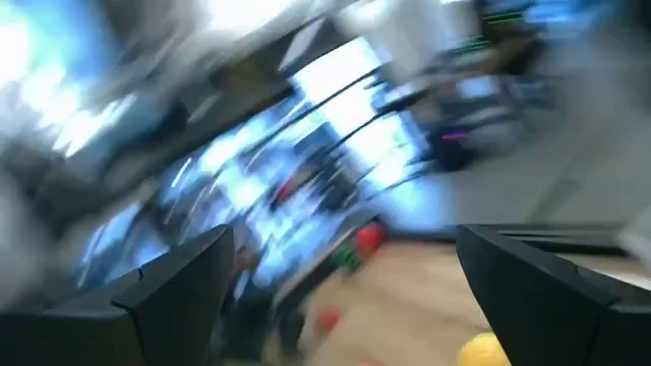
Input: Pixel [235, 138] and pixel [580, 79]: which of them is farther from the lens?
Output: Pixel [235, 138]
